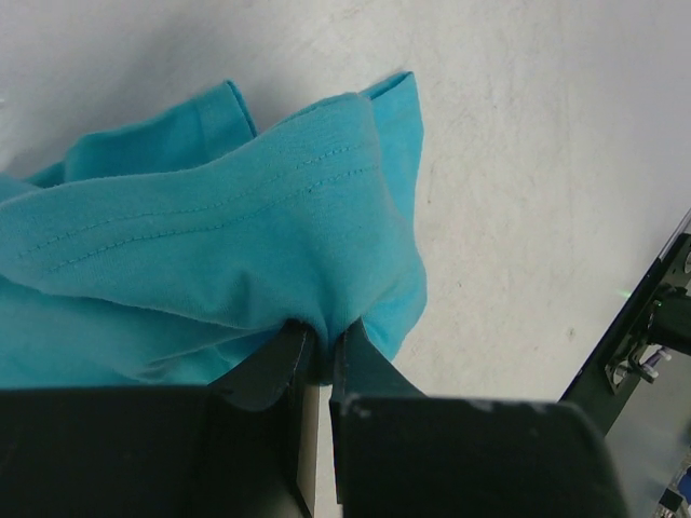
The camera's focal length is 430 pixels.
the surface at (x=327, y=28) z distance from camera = 195 mm
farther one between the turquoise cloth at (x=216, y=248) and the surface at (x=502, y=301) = The surface at (x=502, y=301)
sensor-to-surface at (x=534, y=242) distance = 330 mm
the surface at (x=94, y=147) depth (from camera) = 150 mm
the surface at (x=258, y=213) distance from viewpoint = 120 mm
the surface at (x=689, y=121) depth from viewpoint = 424 mm
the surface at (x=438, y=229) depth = 269 mm
